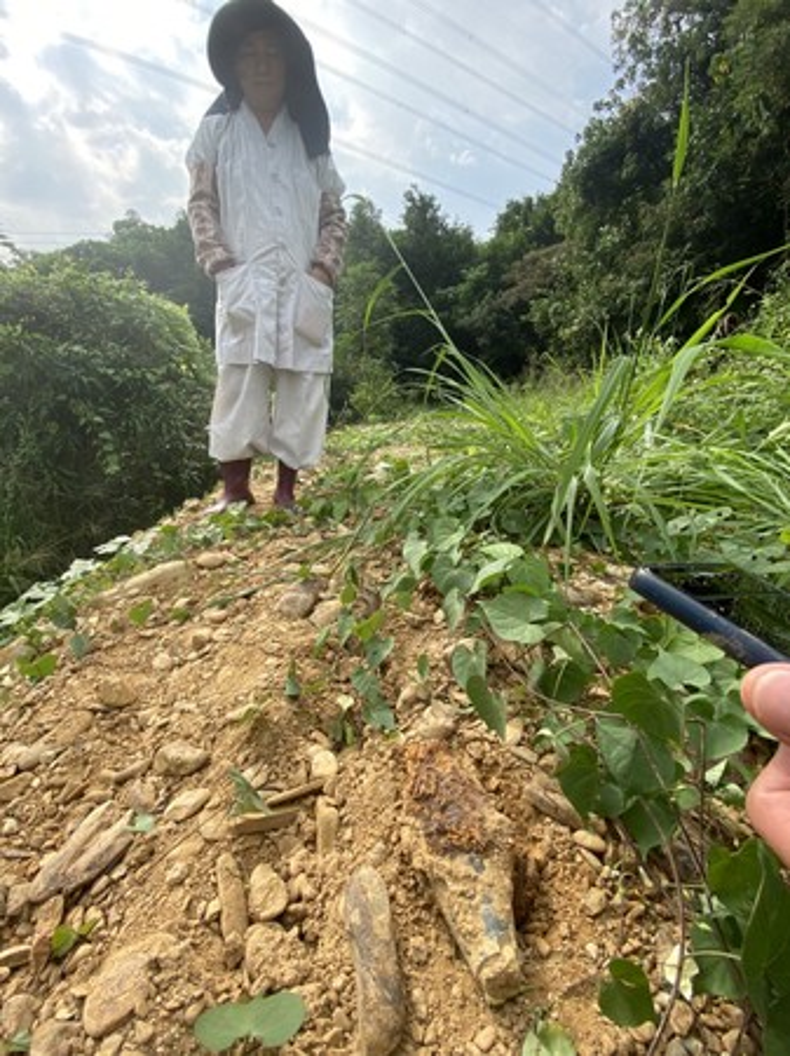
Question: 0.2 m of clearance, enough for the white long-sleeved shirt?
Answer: No

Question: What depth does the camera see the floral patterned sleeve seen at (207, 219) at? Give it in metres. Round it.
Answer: Around 2.3 m

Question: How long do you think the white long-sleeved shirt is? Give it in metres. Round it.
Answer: Around 0.8 m

